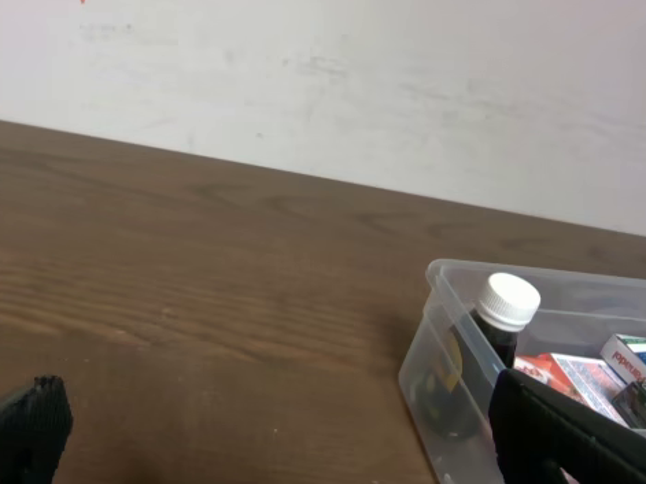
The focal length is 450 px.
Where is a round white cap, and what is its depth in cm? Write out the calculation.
Pixel: (508, 300)
Endpoints: (495, 327), (519, 279)
Size in pixels = √((519 − 495)² + (327 − 279)²) = 54 px
True size ≈ 3.2 cm
Depth = focal length × true size / size in pixels = 450 × 3.2 / 54 = 26.7 cm
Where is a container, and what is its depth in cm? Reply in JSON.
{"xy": [597, 306], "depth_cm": 33.9}
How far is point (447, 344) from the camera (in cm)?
26.9
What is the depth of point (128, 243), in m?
0.415
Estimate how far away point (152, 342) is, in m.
0.319
